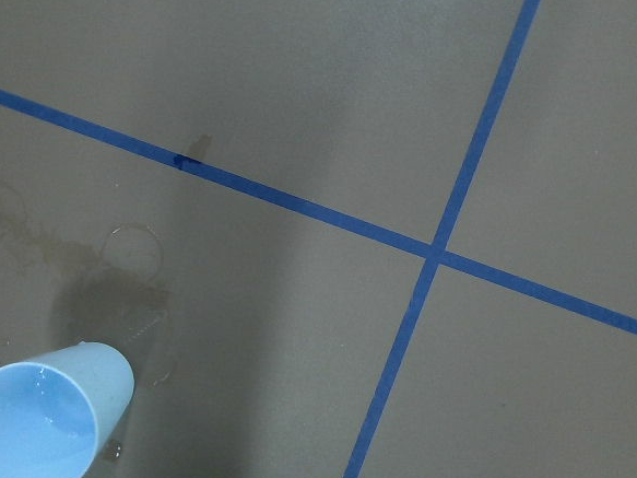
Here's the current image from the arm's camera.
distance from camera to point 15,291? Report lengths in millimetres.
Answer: 358
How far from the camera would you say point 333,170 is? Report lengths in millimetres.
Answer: 349
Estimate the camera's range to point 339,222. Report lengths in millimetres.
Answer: 351
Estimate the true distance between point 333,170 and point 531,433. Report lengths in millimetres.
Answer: 234
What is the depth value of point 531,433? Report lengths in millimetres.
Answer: 360
